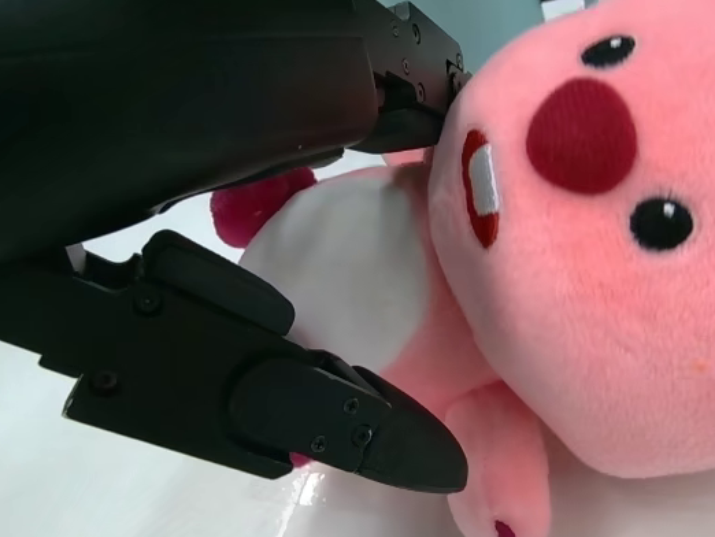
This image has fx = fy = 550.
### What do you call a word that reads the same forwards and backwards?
A palindrome

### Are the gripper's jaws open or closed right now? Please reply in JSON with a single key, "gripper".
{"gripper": "open"}

### What's the straight distance from point x=611, y=136 over to the doll at x=626, y=263? I need it in millimeters. Digits only.
21

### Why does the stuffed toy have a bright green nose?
It doesn't; its nose is dark red.

### Give the depth of the doll at x=626, y=263 relative to the camera. I need it in millimeters. Digits only.
87

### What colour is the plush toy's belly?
The plush toy's belly is white.

